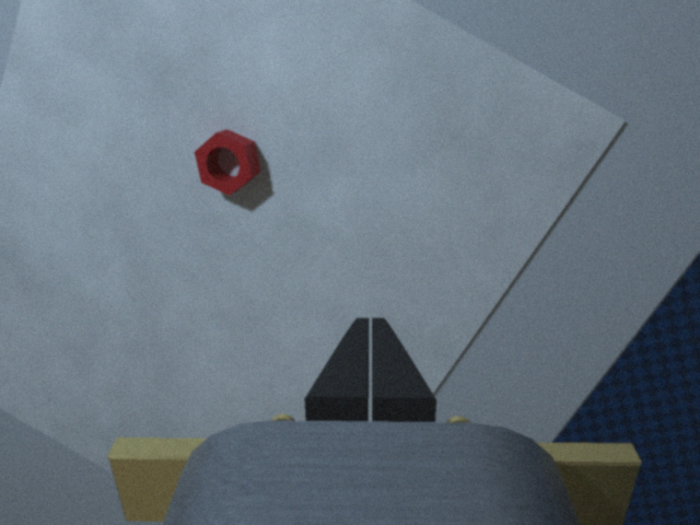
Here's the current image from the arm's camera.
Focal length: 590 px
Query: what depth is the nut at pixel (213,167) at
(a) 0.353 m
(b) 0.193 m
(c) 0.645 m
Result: a
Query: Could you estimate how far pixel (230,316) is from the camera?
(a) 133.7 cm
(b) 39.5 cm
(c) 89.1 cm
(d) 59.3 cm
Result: b
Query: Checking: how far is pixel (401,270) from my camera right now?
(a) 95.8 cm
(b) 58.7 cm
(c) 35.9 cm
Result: c
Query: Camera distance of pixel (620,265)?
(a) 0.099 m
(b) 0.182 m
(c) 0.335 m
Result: c
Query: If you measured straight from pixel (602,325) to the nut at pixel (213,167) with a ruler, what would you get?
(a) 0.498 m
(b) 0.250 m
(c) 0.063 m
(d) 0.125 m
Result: b
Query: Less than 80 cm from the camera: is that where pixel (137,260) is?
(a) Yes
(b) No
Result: a
